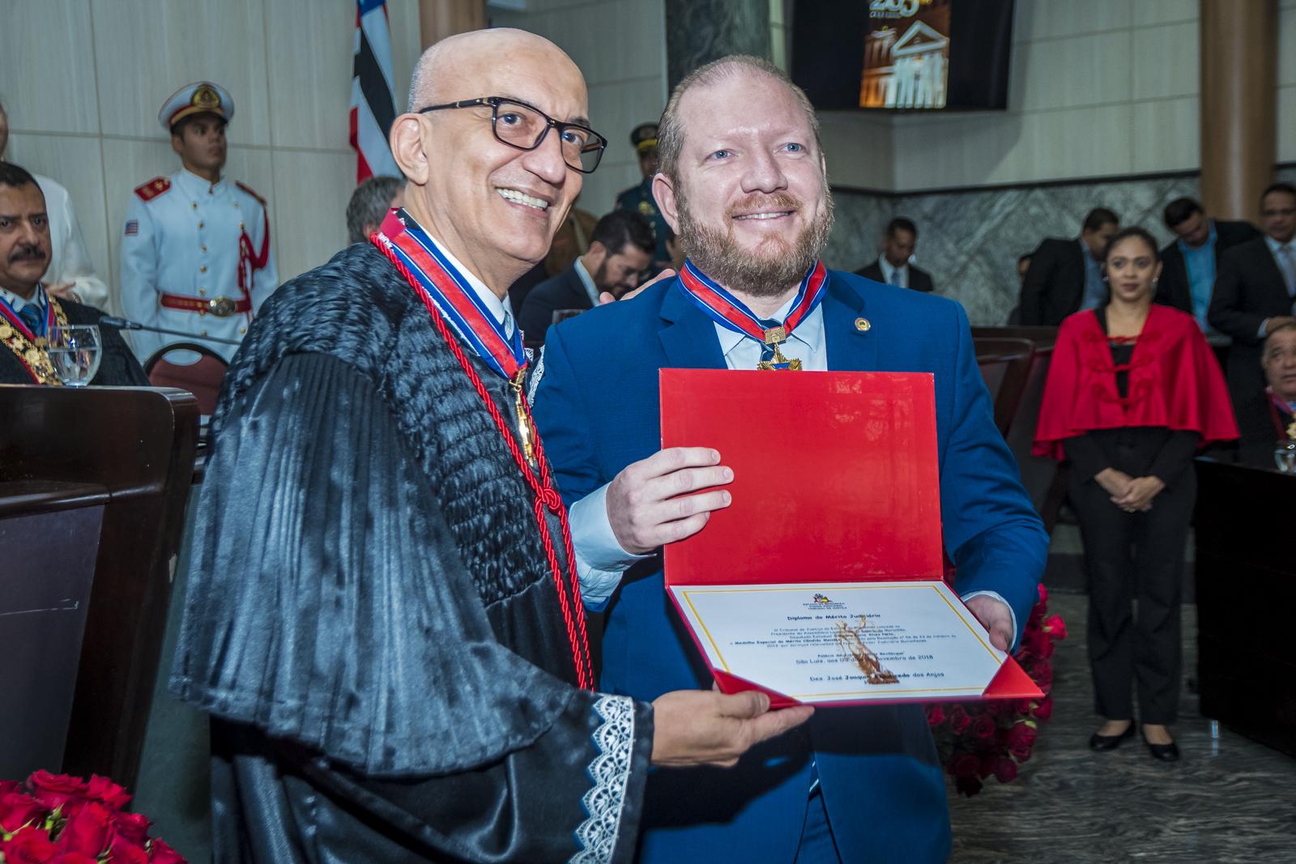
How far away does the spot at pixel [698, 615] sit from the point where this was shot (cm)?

140 cm

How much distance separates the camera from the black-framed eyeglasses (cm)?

151 cm

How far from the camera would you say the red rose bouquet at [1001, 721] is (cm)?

263 cm

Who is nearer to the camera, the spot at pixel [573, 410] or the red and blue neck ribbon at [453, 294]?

The red and blue neck ribbon at [453, 294]

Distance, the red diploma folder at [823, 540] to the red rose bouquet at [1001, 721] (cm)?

125 cm

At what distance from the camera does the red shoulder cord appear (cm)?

149 cm

